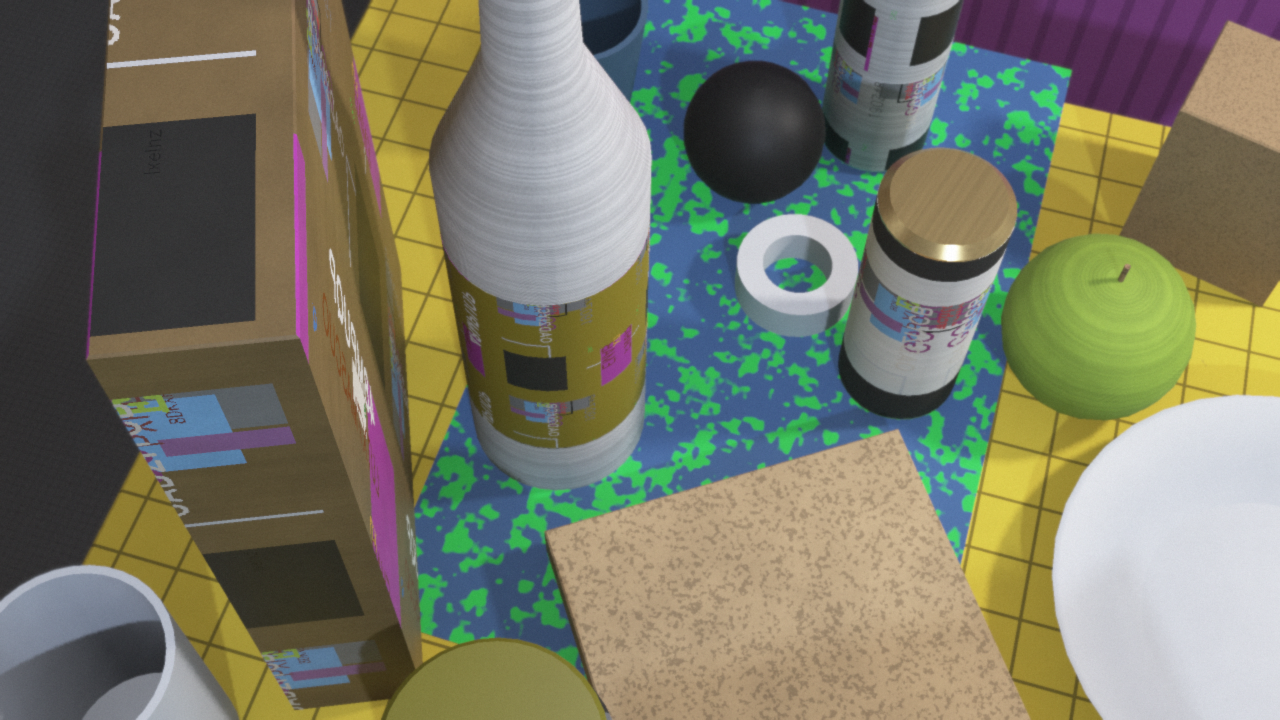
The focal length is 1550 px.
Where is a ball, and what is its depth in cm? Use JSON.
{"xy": [754, 132], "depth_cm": 69.6}
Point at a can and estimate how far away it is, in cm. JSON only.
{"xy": [924, 280], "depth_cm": 59.1}
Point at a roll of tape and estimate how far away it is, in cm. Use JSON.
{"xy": [806, 246], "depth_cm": 72.3}
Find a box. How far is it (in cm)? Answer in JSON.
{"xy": [262, 327], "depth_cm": 38.4}
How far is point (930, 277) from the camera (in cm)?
58.8
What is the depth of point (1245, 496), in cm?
66.8
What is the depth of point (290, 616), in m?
0.536
